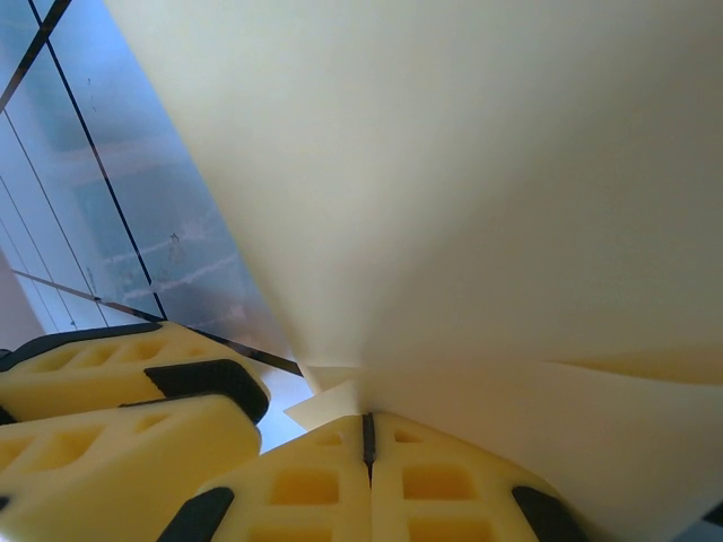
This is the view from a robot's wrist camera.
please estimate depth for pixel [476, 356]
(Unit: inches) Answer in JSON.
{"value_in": 2.7}
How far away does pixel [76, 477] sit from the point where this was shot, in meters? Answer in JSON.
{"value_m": 0.070}
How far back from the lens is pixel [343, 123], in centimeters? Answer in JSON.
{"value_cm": 6.8}
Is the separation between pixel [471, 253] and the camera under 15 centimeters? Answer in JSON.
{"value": true}
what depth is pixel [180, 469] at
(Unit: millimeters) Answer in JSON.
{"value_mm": 80}
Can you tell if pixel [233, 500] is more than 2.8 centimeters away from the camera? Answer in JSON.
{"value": true}
